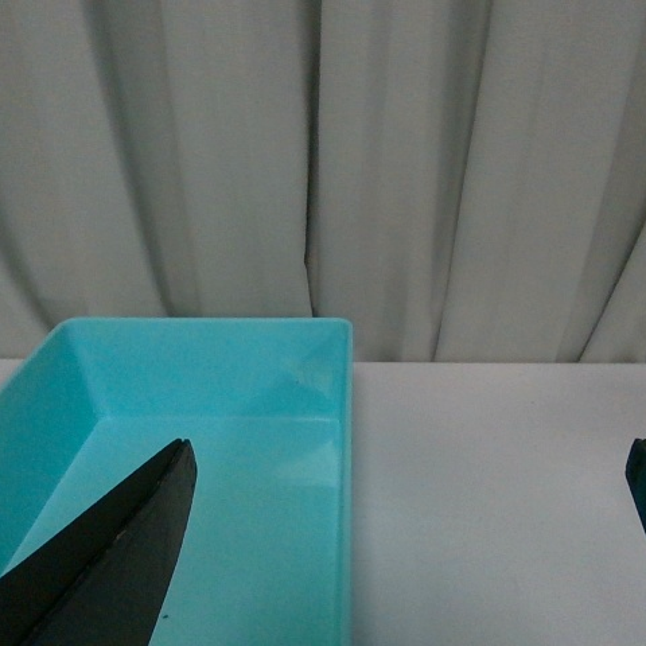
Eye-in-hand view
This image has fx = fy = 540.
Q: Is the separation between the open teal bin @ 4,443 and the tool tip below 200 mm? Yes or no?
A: No.
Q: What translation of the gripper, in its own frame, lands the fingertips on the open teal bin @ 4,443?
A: Left 252 mm / down 184 mm / forward 205 mm.
